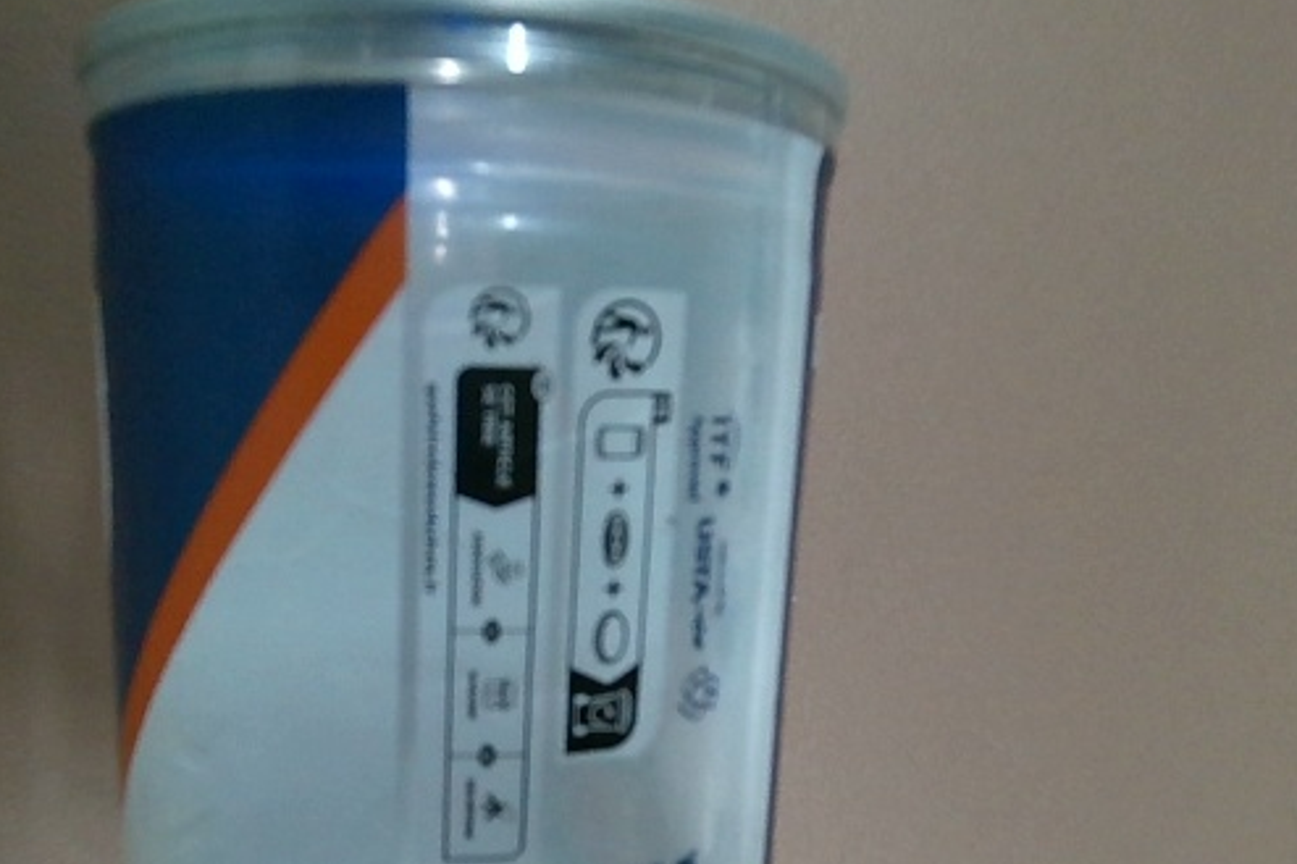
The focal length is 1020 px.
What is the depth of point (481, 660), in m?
0.092
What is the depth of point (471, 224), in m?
0.087
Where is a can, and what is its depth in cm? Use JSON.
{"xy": [458, 242], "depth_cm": 8.7}
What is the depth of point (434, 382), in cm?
8.8
